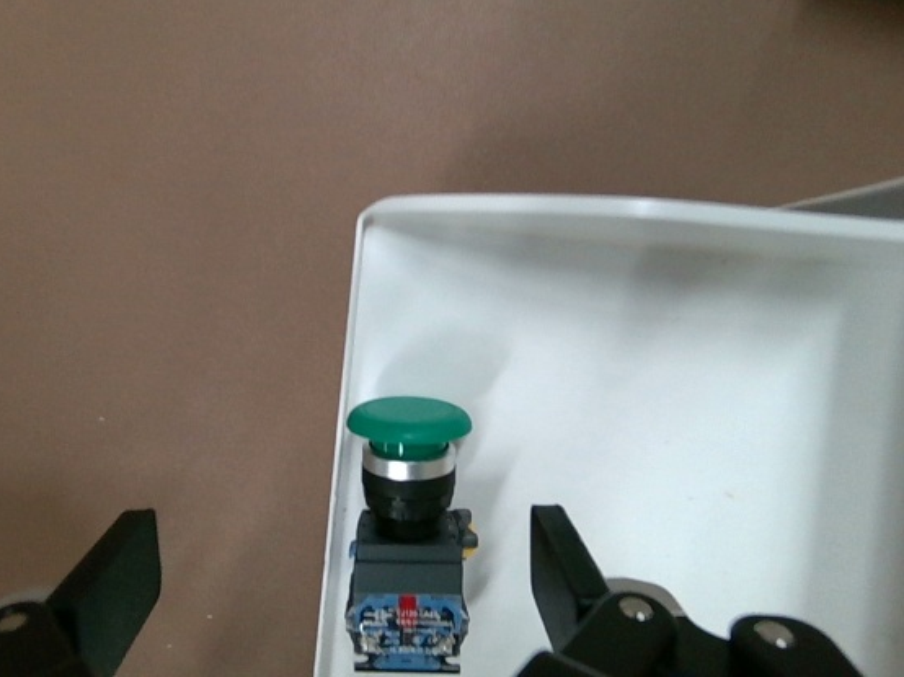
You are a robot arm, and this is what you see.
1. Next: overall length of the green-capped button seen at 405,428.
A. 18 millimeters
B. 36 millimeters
B.
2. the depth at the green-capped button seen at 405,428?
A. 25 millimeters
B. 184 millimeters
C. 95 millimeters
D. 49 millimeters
B.
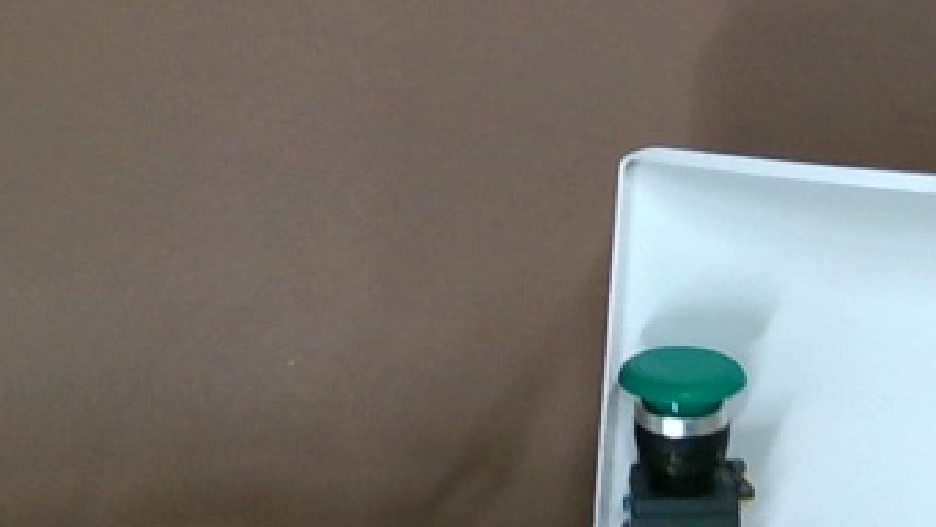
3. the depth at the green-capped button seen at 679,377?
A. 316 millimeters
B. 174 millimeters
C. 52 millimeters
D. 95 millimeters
A.
